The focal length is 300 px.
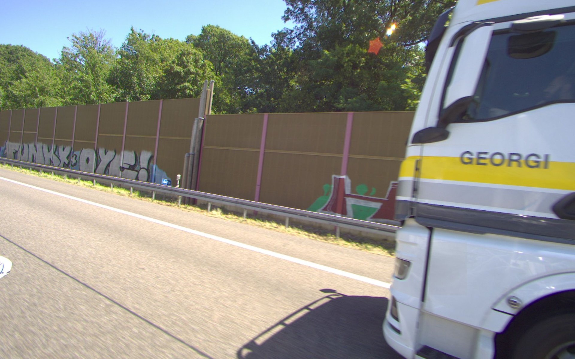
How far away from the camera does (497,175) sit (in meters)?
2.26

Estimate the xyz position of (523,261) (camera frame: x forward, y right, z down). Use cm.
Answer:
(211, 168, 51)

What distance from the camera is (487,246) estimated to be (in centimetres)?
230

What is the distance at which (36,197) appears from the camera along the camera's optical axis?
1062cm

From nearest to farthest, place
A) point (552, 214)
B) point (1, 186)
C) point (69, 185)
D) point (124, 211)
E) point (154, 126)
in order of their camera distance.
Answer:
point (552, 214) → point (124, 211) → point (1, 186) → point (69, 185) → point (154, 126)

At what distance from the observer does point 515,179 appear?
2218mm

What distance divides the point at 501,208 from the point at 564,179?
419mm

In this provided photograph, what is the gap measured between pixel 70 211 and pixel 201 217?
387 centimetres

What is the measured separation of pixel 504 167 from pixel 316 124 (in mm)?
10112

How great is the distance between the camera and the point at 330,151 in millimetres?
11700

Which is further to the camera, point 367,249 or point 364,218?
point 364,218

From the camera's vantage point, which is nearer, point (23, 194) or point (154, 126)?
point (23, 194)

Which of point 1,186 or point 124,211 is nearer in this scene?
point 124,211

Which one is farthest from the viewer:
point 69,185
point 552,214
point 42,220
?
point 69,185

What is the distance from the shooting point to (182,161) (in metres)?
18.5

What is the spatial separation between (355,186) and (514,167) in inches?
353

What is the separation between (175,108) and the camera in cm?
1911

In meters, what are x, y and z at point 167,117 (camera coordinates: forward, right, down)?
(19.41, -7.97, -4.44)

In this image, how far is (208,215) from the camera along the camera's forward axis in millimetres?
11575

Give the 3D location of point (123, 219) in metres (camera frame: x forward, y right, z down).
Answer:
(8.49, -4.76, 0.87)

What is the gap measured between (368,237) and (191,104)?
1348 centimetres

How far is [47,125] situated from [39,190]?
71.3 ft

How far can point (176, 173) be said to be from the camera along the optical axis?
1875cm
